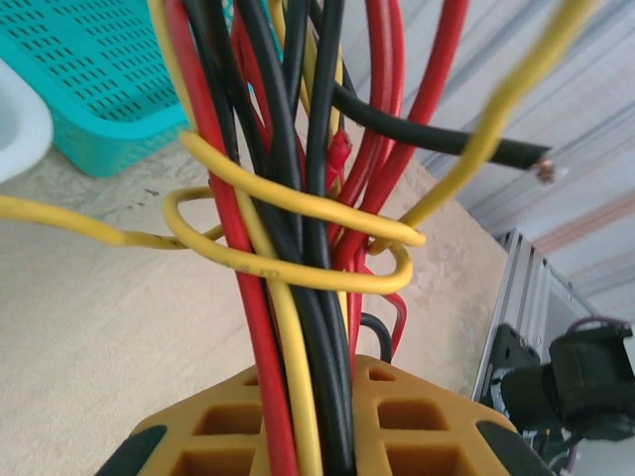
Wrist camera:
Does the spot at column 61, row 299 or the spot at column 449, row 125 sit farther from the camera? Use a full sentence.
For the spot at column 61, row 299 versus the spot at column 449, row 125, the deeper object is the spot at column 449, row 125.
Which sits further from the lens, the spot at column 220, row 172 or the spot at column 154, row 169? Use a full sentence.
Depth comparison of the spot at column 154, row 169 and the spot at column 220, row 172: the farther is the spot at column 154, row 169.
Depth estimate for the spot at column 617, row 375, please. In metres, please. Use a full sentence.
The spot at column 617, row 375 is at a depth of 0.316 m.
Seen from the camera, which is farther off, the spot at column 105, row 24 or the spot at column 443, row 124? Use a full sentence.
Between the spot at column 105, row 24 and the spot at column 443, row 124, the more distant from the lens is the spot at column 443, row 124.
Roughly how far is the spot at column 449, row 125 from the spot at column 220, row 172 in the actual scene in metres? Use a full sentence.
As the crow flies, the spot at column 449, row 125 to the spot at column 220, row 172 is 0.618 m.
